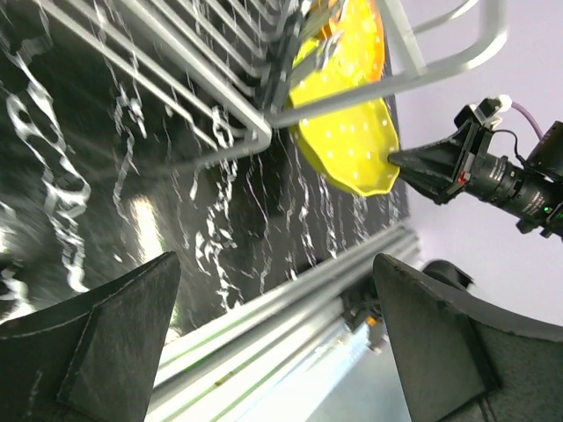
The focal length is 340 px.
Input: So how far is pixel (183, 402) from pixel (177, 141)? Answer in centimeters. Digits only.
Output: 22.6
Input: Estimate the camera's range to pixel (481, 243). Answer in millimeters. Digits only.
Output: 766
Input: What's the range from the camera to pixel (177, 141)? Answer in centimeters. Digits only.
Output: 30.4
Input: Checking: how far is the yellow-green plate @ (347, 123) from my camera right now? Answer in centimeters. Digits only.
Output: 41.2
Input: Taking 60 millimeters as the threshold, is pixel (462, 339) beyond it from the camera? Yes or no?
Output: Yes
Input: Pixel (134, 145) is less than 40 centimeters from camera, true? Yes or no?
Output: Yes
